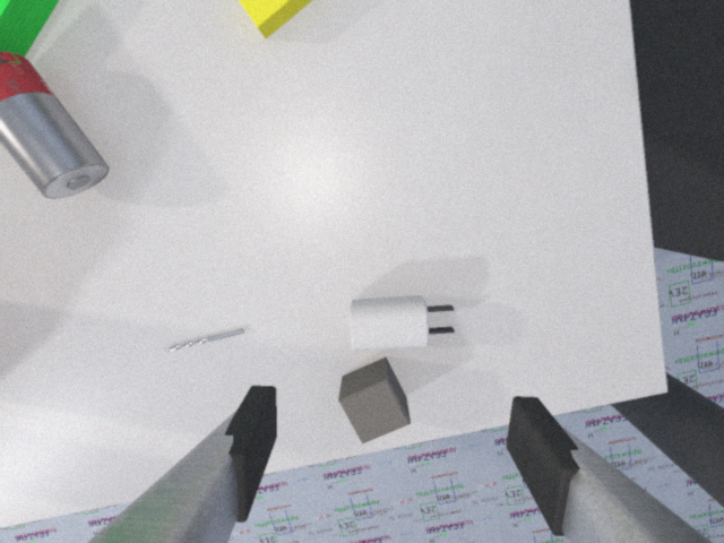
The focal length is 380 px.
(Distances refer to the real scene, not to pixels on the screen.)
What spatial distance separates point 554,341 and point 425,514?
1282 mm

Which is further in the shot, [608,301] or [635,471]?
[635,471]

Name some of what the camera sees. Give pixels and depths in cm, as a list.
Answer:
- block [373, 401]: 20.3 cm
- battery [44, 134]: 17.8 cm
- plug [393, 322]: 19.7 cm

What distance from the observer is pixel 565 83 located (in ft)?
0.638

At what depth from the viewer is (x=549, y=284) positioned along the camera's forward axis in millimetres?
217

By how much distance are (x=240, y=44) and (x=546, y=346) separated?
0.238m

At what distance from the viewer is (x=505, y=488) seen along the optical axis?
1223 mm

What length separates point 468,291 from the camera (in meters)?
0.219

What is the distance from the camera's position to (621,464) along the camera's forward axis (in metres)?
1.192

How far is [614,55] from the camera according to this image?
19.1 cm

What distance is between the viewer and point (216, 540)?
0.070m

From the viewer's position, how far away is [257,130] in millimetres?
204

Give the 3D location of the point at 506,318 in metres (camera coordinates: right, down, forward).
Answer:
(0.084, 0.027, 0.222)

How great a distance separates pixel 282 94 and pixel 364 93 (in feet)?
0.142

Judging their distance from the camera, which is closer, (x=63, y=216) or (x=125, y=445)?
(x=63, y=216)

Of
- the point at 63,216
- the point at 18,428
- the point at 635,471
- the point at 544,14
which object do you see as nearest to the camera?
the point at 544,14

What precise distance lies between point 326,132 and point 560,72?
4.87 inches

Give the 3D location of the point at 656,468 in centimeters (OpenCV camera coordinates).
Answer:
(92.5, 62.0, 119.2)
